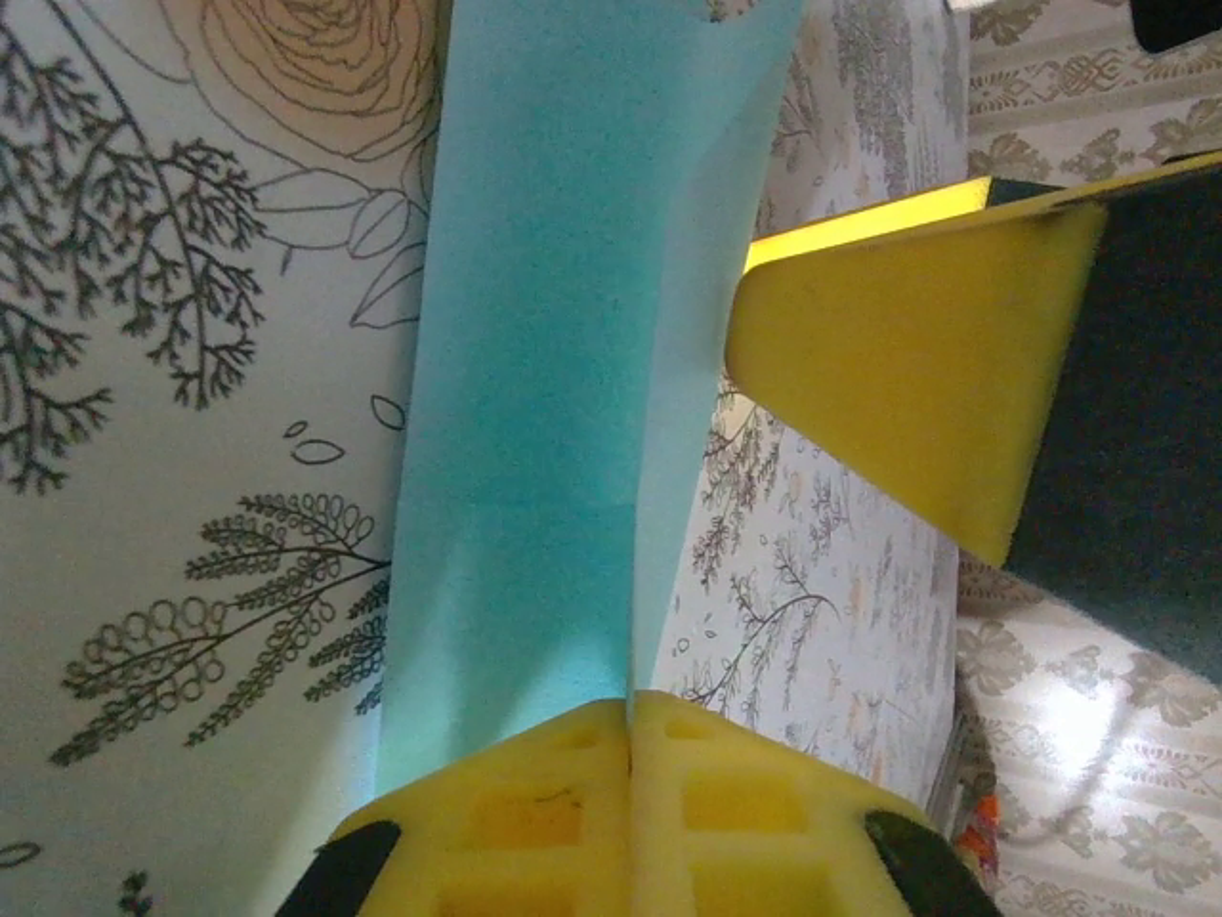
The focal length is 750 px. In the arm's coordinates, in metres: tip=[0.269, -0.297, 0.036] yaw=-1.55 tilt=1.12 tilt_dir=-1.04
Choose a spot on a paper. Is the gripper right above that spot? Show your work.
Paper: at (554, 383)
Spot straight below the gripper: (533, 713)
Offset right in the image ≈ 0.003 m
Offset up in the image ≈ 0.045 m
Image right, in the arm's axes = (cos(yaw), sin(yaw)) = (cos(-1.55), sin(-1.55)) = (0.021, -1.000)
Image up, in the arm's axes = (-sin(yaw), cos(yaw)) = (1.000, 0.021)
Move = offset right × image right + offset up × image up = 0.003 × (0.021, -1.000) + 0.045 × (1.000, 0.021) = (0.045, -0.002) m
Target = tip + move = (0.269, -0.297) + (0.045, -0.002) = (0.314, -0.299) m
Distance to move = √(0.045² + (-0.002)²) = 0.045 m
Lined up (within 0.02 m)? 0.045 ≥ 0.02, so no
